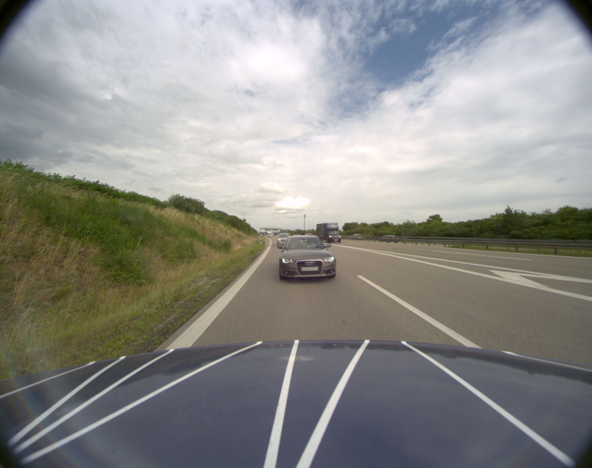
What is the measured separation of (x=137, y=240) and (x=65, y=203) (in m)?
3.58

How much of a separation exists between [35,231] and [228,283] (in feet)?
22.5

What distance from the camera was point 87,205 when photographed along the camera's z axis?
10.5m

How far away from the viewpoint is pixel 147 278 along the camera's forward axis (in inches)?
311

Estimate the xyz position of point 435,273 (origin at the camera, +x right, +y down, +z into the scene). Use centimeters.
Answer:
(534, 142, 803)

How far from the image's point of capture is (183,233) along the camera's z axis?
17170 mm

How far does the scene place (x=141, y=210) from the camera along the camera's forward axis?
1570 cm

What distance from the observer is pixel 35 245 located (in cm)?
657

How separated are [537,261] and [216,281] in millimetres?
15400

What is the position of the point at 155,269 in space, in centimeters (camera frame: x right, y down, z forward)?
(-644, 148, 946)

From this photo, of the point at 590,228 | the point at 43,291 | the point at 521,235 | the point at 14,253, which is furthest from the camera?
the point at 521,235

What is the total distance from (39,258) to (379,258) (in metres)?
14.3

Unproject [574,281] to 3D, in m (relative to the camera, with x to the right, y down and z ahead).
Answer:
(8.47, 1.37, 6.33)

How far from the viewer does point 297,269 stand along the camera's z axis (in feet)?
20.5

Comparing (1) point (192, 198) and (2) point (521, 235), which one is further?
(1) point (192, 198)

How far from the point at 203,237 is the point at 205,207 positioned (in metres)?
40.6

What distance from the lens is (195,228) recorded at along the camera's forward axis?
22.9m

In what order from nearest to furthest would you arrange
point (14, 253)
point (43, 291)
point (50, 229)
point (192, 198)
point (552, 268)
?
point (43, 291)
point (14, 253)
point (50, 229)
point (552, 268)
point (192, 198)

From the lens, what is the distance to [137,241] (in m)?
10.4

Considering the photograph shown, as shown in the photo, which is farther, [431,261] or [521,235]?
[521,235]

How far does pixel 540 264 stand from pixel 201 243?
2125 cm

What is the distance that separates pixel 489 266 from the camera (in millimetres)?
9217

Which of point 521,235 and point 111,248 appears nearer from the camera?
point 111,248
